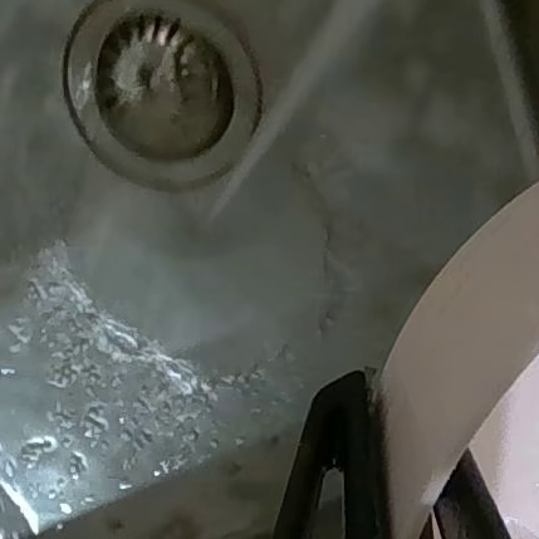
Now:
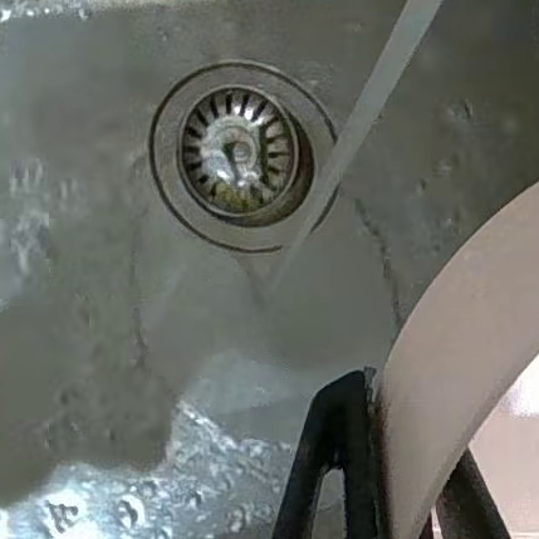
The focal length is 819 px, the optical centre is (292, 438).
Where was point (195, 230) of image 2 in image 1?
[119, 166]
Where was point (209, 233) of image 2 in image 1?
[133, 168]
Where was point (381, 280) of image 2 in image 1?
[310, 204]
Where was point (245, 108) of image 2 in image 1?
[157, 33]
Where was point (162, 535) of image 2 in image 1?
[124, 478]
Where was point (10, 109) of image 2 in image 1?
out of view
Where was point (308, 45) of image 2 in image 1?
out of view
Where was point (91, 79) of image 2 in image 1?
out of view
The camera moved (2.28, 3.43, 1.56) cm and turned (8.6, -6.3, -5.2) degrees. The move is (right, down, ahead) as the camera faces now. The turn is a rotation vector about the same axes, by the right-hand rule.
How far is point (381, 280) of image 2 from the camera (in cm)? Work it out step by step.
In image 1: (310, 204)
Lens distortion: small
With the camera's turn undone = (310, 204) rotated by (-8.6, 6.3, 5.2) degrees = (414, 337)
Disparity in y = 337 − 280 = 57 px
Pixels from centre = 337 − 438 = -101 px
Depth = (focal length × move down − pixels from centre × move ahead) ÷ disparity = (819 × 3.43 − (-101) × 1.56) ÷ 57 = (2809.17 − (-157.56)) ÷ 57 = 2966.73 ÷ 57 = 52.0 cm
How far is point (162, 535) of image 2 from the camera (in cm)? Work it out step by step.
In image 1: (124, 478)
Lens distortion: small
With the camera's turn undone = (124, 478) rotated by (-8.6, 6.3, 5.2) degrees = (206, 590)
Disparity in y = 590 − 535 = 55 px
Pixels from centre = 590 − 438 = 152 px
Depth = (focal length × move down − pixels from centre × move ahead) ÷ disparity = (819 × 3.43 − 152 × 1.56) ÷ 55 = (2809.17 − 237.12) ÷ 55 = 2572.05 ÷ 55 = 46.8 cm
